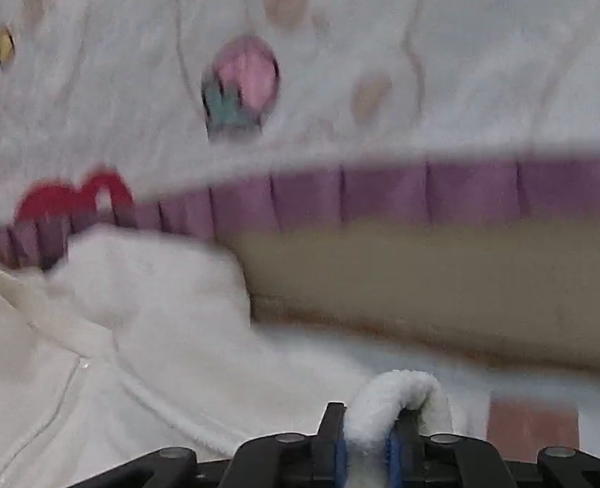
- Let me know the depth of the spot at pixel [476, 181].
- 32.5 cm.
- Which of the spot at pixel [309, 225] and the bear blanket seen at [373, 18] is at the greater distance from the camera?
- The spot at pixel [309, 225].
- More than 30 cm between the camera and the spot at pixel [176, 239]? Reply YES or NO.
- YES.
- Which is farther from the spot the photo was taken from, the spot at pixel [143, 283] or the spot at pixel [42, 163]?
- The spot at pixel [42, 163].
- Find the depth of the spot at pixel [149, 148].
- 43.2 cm.
